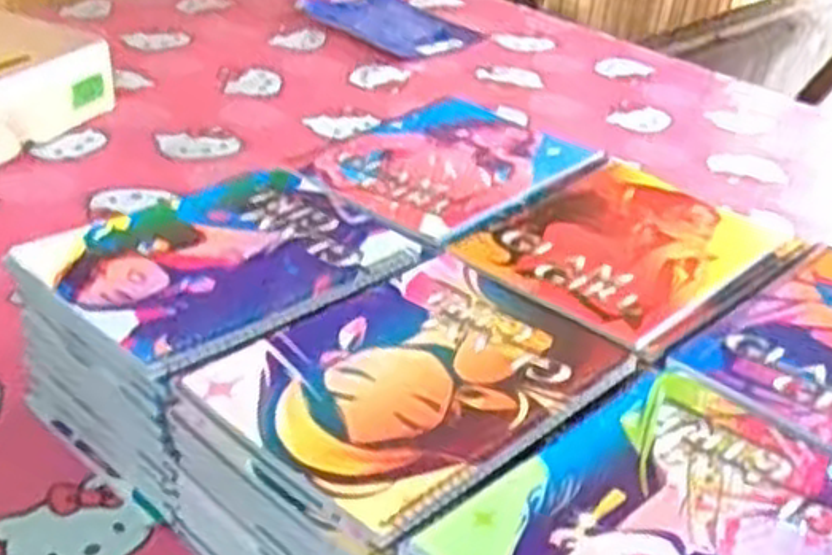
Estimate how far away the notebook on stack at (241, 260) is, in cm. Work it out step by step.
Opposite edges: (11, 263), (424, 249)
True span ≈ 25.3 cm
Apparent span = sqrt((424 - 11)^2 + (263 - 249)^2) = 413 px
Focal length ≈ 1080 px
Distance = focal length * true span / apparent span = 1080 * 25.3 / 413 = 66.2 cm
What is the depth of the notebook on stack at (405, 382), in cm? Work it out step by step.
Opposite edges: (178, 387), (632, 359)
True span ≈ 24.3 cm
Apparent span = sqrt((632 - 178)^2 + (387 - 359)^2) = 455 px
Distance = focal length * true span / apparent span = 1080 * 24.3 / 455 = 57.7 cm
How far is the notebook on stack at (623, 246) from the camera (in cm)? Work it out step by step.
Opposite edges: (448, 250), (799, 241)
True span ≈ 23.5 cm
Apparent span = sqrt((799 - 448)^2 + (250 - 241)^2) = 351 px
Distance = focal length * true span / apparent span = 1080 * 23.5 / 351 = 72.3 cm
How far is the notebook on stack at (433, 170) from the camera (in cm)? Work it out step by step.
Opposite edges: (303, 170), (597, 154)
True span ≈ 22.1 cm
Apparent span = sqrt((597 - 303)^2 + (170 - 154)^2) = 294 px
Distance = focal length * true span / apparent span = 1080 * 22.1 / 294 = 81.2 cm
